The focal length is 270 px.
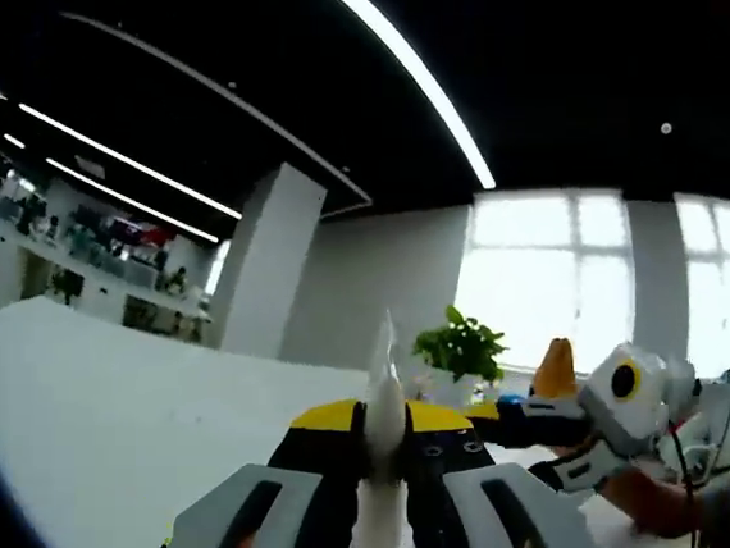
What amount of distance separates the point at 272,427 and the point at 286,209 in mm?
2632

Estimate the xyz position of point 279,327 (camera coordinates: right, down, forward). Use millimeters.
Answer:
(-896, 555, 2722)

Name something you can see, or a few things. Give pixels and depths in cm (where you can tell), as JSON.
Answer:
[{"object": "white counter", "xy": [92, 429]}, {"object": "small green potted plant", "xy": [462, 351], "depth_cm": 89.6}]

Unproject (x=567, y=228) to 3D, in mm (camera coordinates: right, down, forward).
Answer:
(1845, -423, 1950)

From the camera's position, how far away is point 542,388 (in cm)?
96.7

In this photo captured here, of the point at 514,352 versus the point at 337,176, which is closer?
the point at 514,352

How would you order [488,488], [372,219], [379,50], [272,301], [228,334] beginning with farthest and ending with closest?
1. [372,219]
2. [272,301]
3. [228,334]
4. [379,50]
5. [488,488]

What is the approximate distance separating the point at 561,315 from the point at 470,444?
237.5 cm

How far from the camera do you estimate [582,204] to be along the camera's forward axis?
189.3 centimetres

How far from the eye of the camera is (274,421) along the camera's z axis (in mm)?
405

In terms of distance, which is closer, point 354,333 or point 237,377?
point 237,377

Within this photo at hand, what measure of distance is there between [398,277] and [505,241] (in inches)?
45.73

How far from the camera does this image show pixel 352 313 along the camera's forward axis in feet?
10.134

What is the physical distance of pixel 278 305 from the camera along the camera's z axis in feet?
8.907

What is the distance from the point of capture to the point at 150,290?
88.59 inches

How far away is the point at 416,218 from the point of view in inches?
117.68

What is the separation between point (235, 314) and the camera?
237.2cm

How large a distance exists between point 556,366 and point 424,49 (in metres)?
2.134
